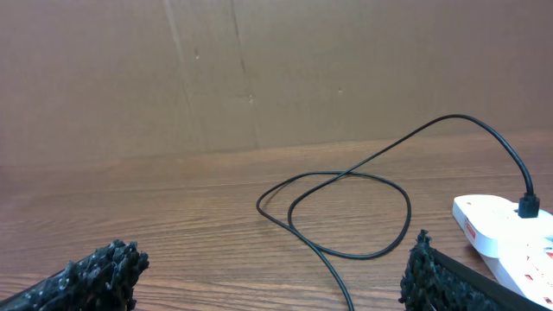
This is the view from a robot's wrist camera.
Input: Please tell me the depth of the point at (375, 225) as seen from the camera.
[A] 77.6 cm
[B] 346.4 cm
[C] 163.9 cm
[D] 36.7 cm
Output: [D] 36.7 cm
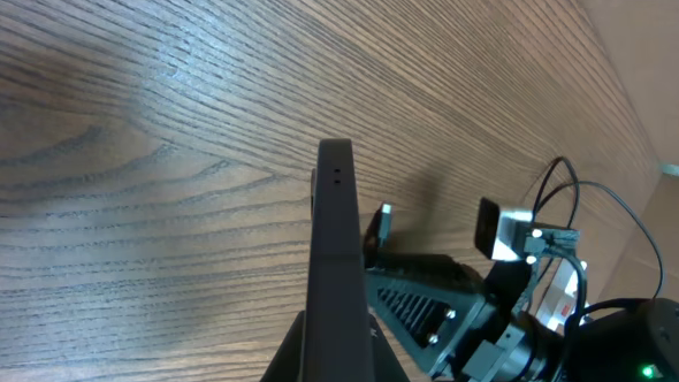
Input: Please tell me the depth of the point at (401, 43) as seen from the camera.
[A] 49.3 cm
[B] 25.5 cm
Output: [B] 25.5 cm
